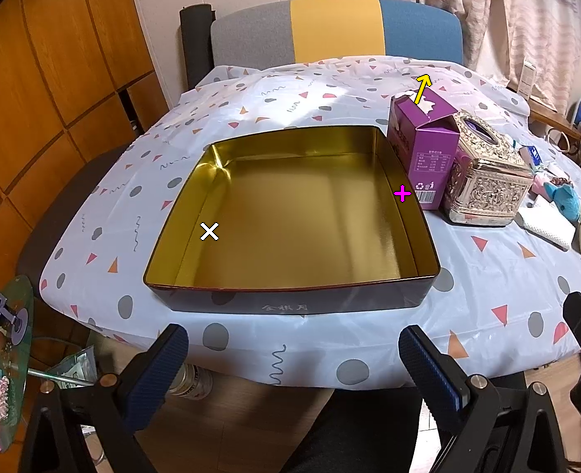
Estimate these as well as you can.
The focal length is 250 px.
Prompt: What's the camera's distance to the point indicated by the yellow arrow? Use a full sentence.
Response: The distance between the lens and the point indicated by the yellow arrow is 60.8cm.

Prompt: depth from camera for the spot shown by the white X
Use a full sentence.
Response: The depth at the spot shown by the white X is 32.0cm.

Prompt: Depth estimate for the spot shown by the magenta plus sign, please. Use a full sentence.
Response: The camera sees the spot shown by the magenta plus sign at a depth of 27.7cm.

